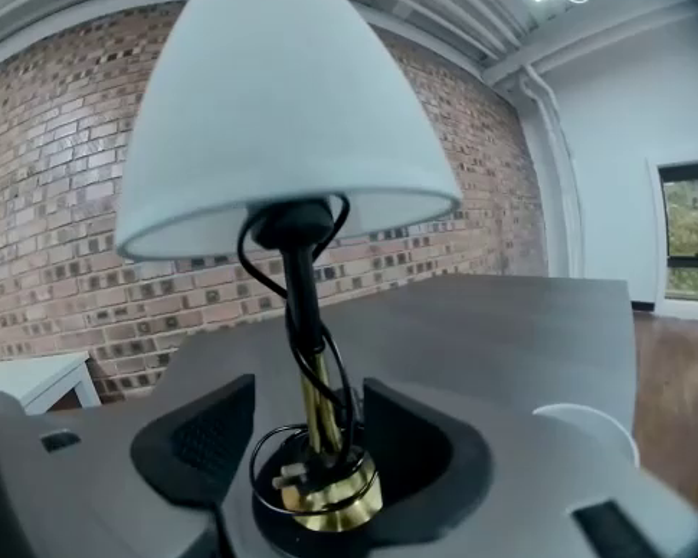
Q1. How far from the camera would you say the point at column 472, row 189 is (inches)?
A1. 50.4 in from the camera.

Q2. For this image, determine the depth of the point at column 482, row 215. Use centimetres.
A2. Estimated at 134.0 cm.

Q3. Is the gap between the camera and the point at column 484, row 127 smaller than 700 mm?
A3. no

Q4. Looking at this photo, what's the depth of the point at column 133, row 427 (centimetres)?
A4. Depth: 17.4 cm.

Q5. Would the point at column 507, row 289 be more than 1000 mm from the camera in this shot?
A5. no

